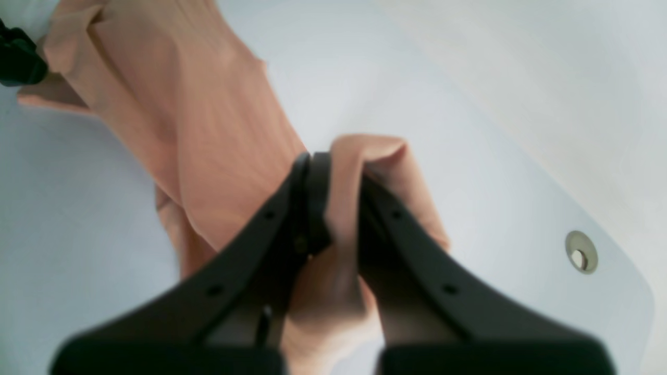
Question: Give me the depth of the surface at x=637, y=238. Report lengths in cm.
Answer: I'd say 51.3 cm.

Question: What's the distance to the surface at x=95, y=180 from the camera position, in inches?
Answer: It's 10.8 in away.

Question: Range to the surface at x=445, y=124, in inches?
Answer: That's 18.0 in.

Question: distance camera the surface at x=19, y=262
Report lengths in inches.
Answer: 9.4 in or so.

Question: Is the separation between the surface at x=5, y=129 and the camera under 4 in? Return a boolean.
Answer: false

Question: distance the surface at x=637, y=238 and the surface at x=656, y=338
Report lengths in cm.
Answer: 16.8 cm

